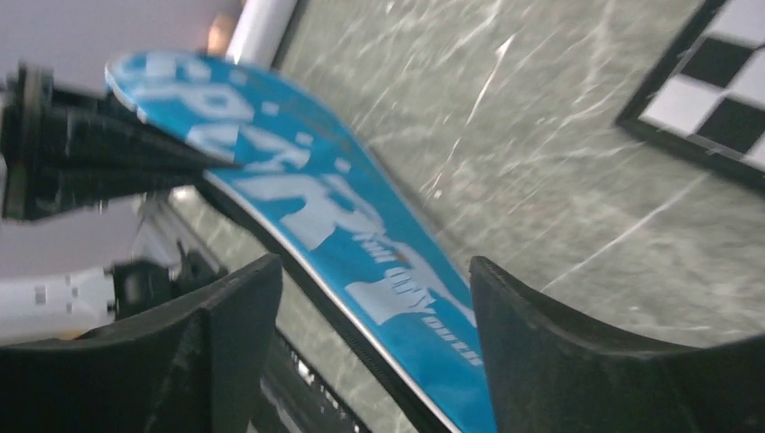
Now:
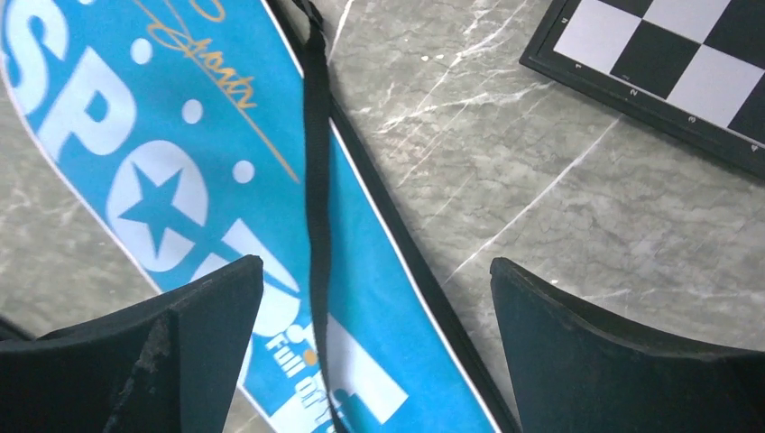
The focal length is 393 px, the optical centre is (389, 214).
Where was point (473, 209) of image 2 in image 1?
[566, 238]
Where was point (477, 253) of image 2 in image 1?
[566, 274]
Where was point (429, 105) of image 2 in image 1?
[540, 155]
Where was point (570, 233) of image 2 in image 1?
[652, 267]
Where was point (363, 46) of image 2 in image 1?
[494, 111]
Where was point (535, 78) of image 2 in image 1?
[630, 138]
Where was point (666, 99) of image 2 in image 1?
[749, 156]
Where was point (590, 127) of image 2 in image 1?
[678, 179]
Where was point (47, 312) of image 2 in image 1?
hidden
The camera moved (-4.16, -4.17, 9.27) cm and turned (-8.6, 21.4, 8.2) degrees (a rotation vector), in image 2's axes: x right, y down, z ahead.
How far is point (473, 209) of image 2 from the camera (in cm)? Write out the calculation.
Match in image 1: (566, 238)
Lens distortion: small
Without the rotation = (566, 238) rotated by (8.6, -21.4, -8.2) degrees = (407, 165)
Shift in x = 407 - 473 = -66 px
Pixels from centre = 407 - 389 = 18 px
Depth = (focal length × move right - pixels from centre × move ahead) / shift = (393 × (-4.16) - 18 × 9.27) / (-66) = (-1634.88 - 166.86) / (-66) = -1801.74 / (-66) = 27.3 cm
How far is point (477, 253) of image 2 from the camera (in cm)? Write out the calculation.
Match in image 1: (566, 274)
Lens distortion: small
Without the rotation = (566, 274) rotated by (8.6, -21.4, -8.2) degrees = (410, 198)
Shift in x = 410 - 477 = -67 px
Pixels from centre = 410 - 389 = 21 px
Depth = (focal length × move right - pixels from centre × move ahead) / shift = (393 × (-4.16) - 21 × 9.27) / (-67) = (-1634.88 - 194.67) / (-67) = -1829.55 / (-67) = 27.3 cm
